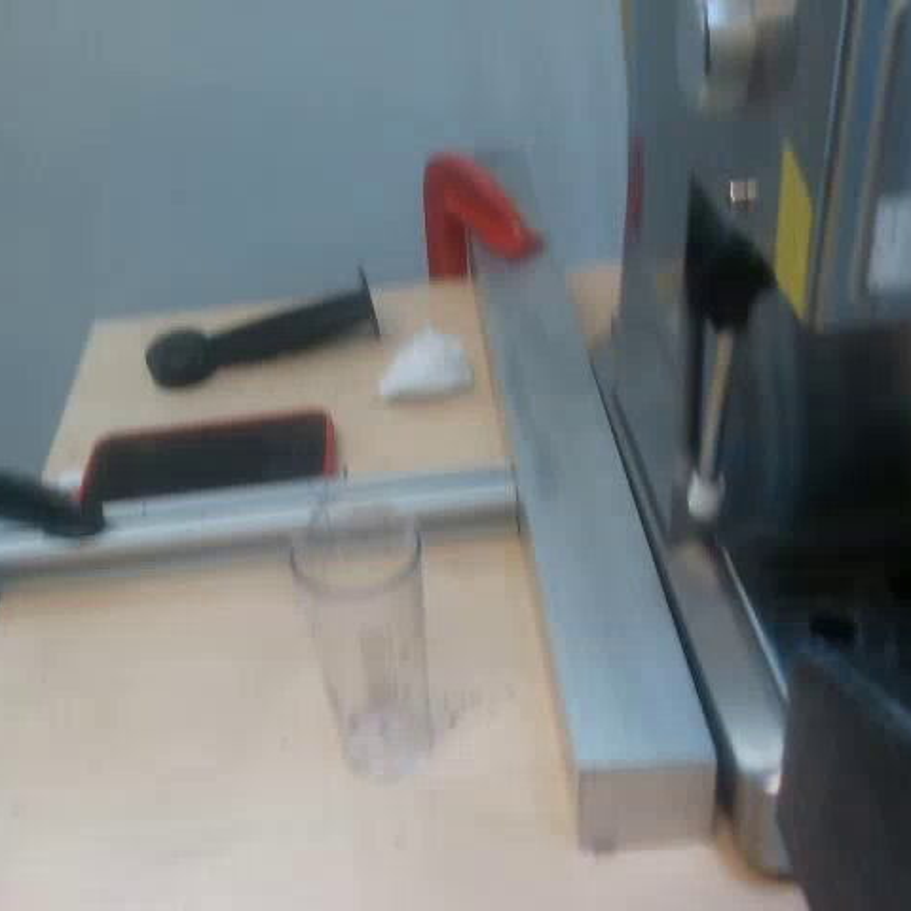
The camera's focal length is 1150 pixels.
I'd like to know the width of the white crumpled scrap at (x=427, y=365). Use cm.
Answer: 5.0
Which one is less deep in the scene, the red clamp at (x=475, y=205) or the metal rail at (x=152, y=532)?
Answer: metal rail
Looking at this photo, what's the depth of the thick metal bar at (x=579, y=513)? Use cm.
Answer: 53.3
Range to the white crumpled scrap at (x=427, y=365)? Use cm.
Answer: 70.0
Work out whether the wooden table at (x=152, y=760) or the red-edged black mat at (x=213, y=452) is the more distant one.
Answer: red-edged black mat
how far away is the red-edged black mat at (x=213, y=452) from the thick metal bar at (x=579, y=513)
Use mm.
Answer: 231
